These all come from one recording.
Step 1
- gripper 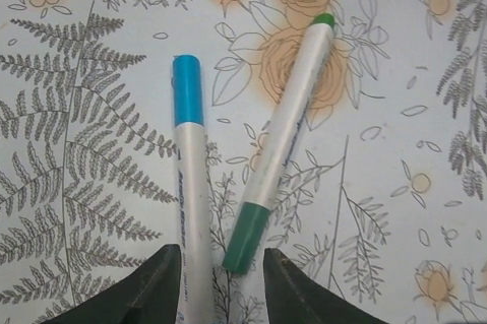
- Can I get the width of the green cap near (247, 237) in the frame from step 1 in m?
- 0.012 m
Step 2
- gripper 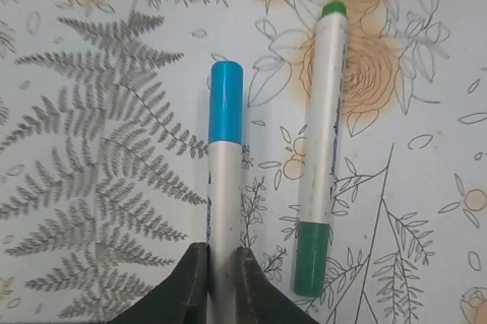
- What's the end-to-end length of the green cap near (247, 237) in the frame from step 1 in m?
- 0.030 m
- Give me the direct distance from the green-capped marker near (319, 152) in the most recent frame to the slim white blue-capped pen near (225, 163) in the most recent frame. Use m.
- 0.042 m
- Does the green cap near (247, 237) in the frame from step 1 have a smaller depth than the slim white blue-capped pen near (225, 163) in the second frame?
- No
